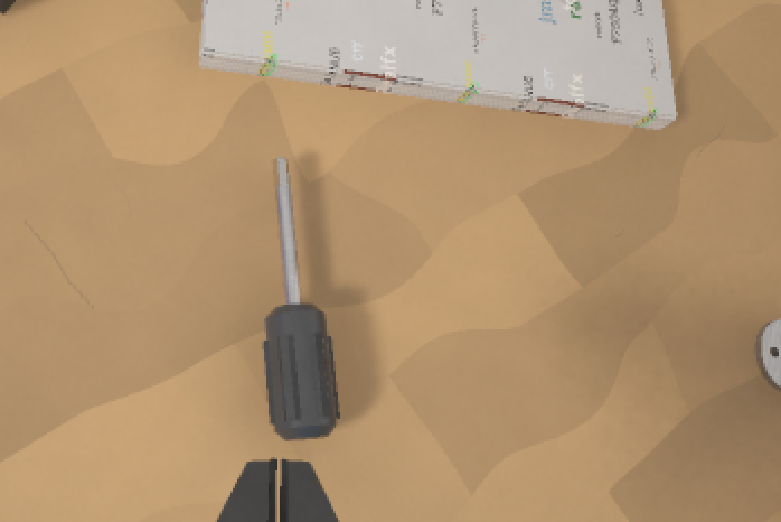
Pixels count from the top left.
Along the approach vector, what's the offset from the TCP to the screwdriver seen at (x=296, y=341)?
It's 9.4 centimeters.
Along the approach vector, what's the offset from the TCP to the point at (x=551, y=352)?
It's 12.8 centimeters.
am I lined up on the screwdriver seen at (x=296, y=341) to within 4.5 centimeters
Yes
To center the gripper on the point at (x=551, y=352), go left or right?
Confirmed: right.
